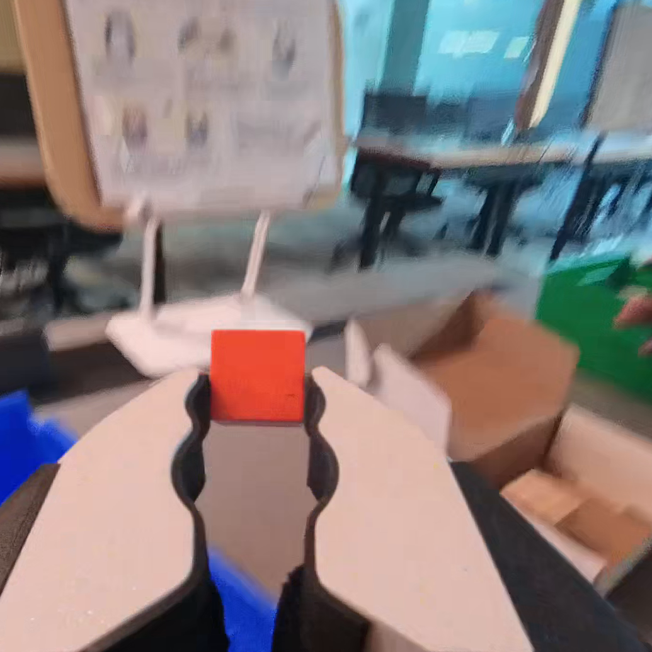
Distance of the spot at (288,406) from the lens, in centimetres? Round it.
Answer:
about 13 cm
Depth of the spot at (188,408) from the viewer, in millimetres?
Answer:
about 104 mm
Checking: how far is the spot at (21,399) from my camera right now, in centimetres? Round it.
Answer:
about 28 cm
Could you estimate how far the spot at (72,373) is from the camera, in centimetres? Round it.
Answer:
about 51 cm
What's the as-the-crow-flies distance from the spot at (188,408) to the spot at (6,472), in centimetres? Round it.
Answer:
about 25 cm
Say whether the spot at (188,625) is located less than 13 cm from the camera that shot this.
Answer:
yes
